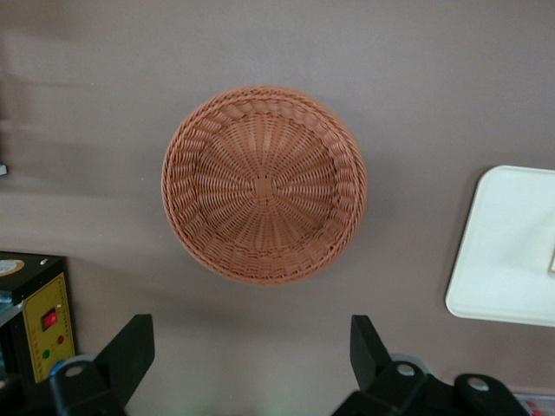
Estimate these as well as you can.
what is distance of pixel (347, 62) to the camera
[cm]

Looks like 47.5 cm.

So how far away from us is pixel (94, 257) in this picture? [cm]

Looks like 57.9 cm.

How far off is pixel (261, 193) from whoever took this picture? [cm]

The depth is 52.7 cm.

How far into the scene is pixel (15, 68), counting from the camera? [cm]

49.2 cm, roughly.

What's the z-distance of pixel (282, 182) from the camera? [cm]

About 52.2 cm.

